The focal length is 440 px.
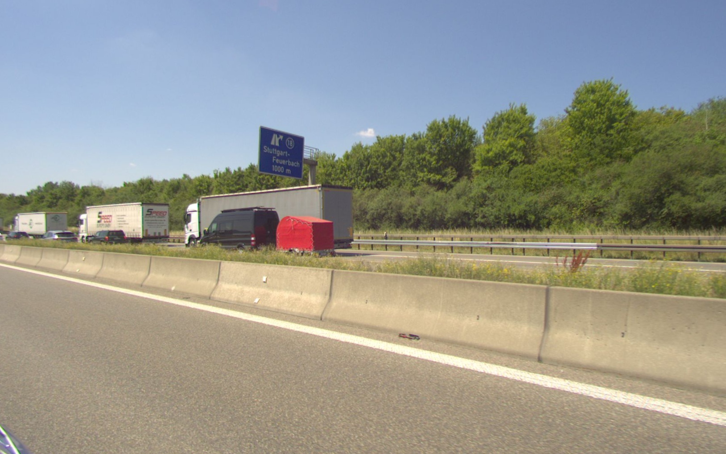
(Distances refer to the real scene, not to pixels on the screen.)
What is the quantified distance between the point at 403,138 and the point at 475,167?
14.1 meters

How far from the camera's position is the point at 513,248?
25146mm

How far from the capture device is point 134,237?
41.6 meters

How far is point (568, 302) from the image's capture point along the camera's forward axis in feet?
15.9

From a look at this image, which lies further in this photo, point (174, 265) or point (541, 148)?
point (541, 148)

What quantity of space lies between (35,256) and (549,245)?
81.2 ft

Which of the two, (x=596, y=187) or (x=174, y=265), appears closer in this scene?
(x=174, y=265)

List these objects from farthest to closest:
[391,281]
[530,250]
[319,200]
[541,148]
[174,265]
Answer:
[541,148], [530,250], [319,200], [174,265], [391,281]

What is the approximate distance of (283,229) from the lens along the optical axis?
2165cm

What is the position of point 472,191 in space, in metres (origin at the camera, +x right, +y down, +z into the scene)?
(9.78, -3.04, 39.75)

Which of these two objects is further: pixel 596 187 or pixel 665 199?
pixel 596 187

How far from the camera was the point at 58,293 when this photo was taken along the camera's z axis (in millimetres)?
10964

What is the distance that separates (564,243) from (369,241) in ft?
42.6

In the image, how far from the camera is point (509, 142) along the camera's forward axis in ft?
137

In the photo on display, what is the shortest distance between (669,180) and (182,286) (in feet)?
102

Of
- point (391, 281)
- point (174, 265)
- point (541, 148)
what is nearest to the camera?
point (391, 281)

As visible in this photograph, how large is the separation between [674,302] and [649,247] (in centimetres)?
1989

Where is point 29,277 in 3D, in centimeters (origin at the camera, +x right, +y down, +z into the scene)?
(-1134, 166, 1517)

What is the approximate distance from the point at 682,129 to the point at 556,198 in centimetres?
1092

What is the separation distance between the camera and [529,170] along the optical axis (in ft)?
127

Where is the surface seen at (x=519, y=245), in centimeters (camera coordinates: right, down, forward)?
(881, 100, 2496)

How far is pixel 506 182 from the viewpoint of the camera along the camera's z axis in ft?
125

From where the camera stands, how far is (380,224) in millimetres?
45986
